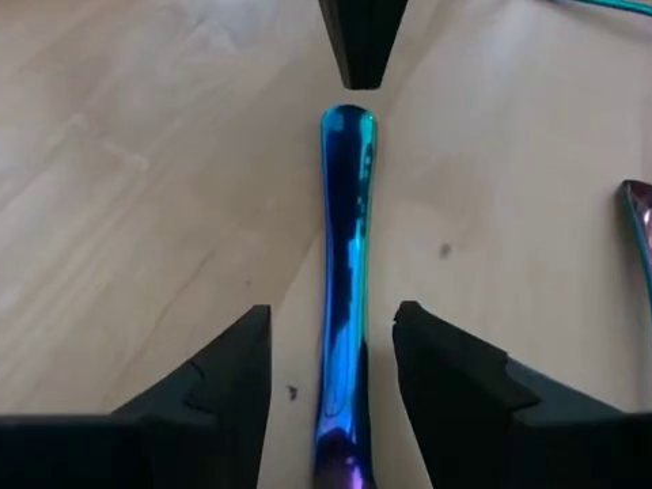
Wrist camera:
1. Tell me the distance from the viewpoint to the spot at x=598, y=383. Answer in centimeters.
The spot at x=598, y=383 sits about 12 centimeters away.
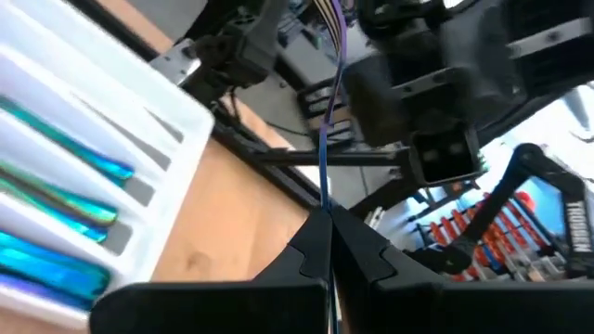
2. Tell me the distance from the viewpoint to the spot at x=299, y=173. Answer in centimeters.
The spot at x=299, y=173 sits about 58 centimeters away.
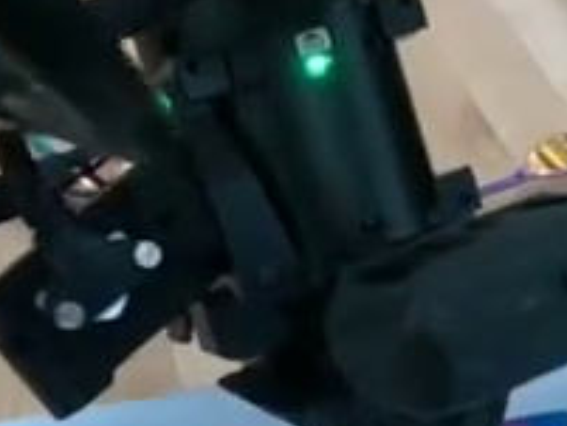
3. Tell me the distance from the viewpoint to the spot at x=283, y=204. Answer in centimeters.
The spot at x=283, y=204 sits about 19 centimeters away.
